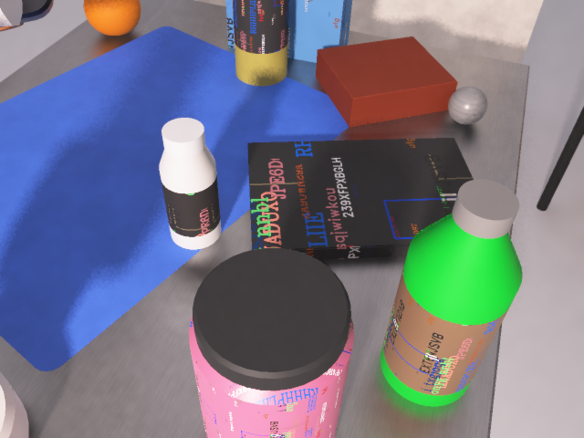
What is the distance between the camera and the book near (351, 193)?
A: 0.494m
B: 1.769m
C: 0.261m
D: 0.935m
-> A
What is the distance between the camera and the jar near (271, 346)?
A: 0.255m
B: 0.516m
C: 0.126m
D: 0.062m
-> A
What is the distance between the camera and the box near (383, 80)?
A: 0.586m
B: 0.090m
C: 0.168m
D: 0.313m
-> A
What is the distance between the camera and the bottle near (453, 296)?
A: 0.292m
B: 0.591m
-> A
What is the distance between the camera and pixel (35, 212)?
A: 0.857m
B: 0.484m
-> B
